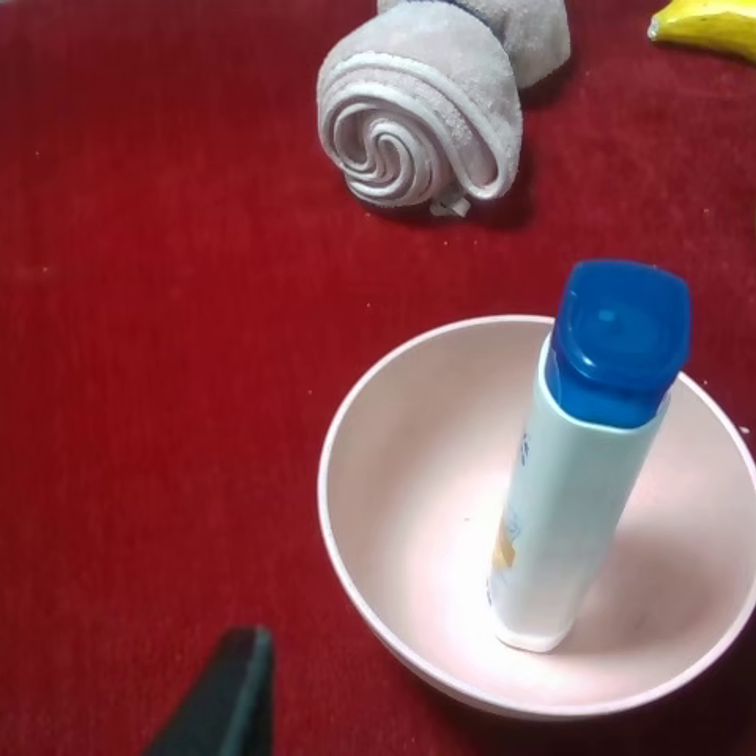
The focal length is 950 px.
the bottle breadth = 1.2 in
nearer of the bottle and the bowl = The bottle
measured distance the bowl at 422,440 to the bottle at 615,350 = 5.9 in
